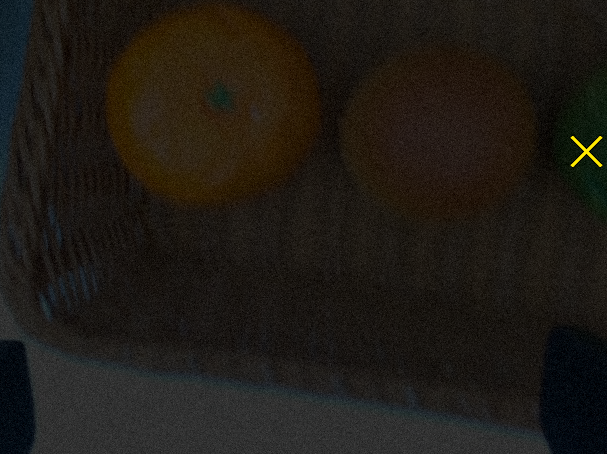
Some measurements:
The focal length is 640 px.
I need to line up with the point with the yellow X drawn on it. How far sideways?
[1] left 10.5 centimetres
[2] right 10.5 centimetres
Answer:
[2]
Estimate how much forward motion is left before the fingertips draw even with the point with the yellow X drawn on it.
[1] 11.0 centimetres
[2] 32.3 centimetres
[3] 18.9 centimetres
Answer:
[1]
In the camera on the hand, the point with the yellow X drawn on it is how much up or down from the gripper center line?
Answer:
up 0.6 centimetres
